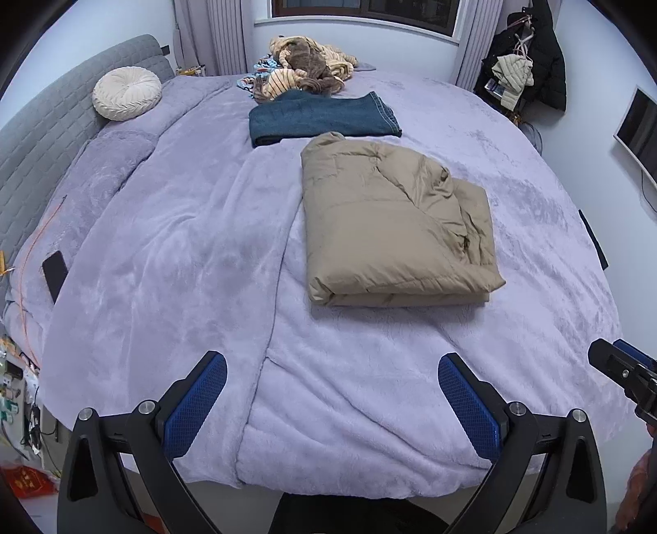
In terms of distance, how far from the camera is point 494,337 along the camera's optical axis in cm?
33.8

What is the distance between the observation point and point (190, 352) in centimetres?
30.9

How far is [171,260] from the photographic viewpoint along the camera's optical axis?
0.377m

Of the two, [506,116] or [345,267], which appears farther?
[506,116]

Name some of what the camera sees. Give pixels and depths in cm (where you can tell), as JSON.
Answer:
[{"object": "tan puffy jacket", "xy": [389, 222], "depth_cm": 30.9}, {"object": "lilac blanket", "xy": [184, 266], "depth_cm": 37.9}, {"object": "grey headboard", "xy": [41, 135]}, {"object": "black phone", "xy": [55, 273]}, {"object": "round cream cushion", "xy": [127, 92]}]

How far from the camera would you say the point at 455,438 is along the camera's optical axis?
10.13 inches

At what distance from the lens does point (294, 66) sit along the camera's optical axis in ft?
2.255

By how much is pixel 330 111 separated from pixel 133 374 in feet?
2.650

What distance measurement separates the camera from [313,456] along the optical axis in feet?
0.811

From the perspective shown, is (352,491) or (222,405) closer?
(352,491)

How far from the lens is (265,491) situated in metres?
0.232

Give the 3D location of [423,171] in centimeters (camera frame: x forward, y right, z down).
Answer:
(35.2, 14.7, -16.9)

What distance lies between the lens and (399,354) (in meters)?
0.332

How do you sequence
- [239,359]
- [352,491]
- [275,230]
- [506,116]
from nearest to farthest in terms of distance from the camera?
[352,491]
[239,359]
[275,230]
[506,116]

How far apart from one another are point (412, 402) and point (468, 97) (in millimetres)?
1484

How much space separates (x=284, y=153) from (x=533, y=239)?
2.119 ft

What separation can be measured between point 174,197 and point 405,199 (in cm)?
47.5

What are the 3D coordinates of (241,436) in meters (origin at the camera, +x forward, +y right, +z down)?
(0.252, -0.109, 0.193)
